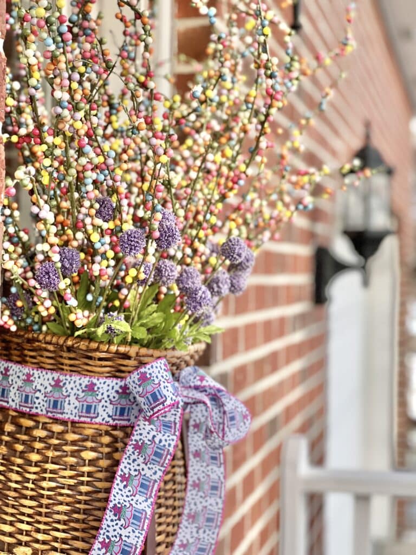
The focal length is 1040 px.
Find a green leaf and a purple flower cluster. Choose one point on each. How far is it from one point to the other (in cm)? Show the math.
Green leaf: at (83, 291), depth ≈ 128.9 cm
Purple flower cluster: at (167, 231), depth ≈ 124.4 cm
Difference across the image ≈ 12.8 cm
Depth difference = 128.9 - 124.4 = 4.5 cm
Distance = sqrt(difference across the image^2 + depth difference^2) = sqrt(12.8^2 + 4.5^2) = 13.6 cm
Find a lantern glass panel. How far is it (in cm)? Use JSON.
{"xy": [378, 203], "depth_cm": 241.7}
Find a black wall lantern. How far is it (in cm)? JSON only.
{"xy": [360, 217], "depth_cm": 235.8}
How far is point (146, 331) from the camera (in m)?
1.29
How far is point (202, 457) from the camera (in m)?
1.36
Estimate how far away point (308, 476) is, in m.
1.87
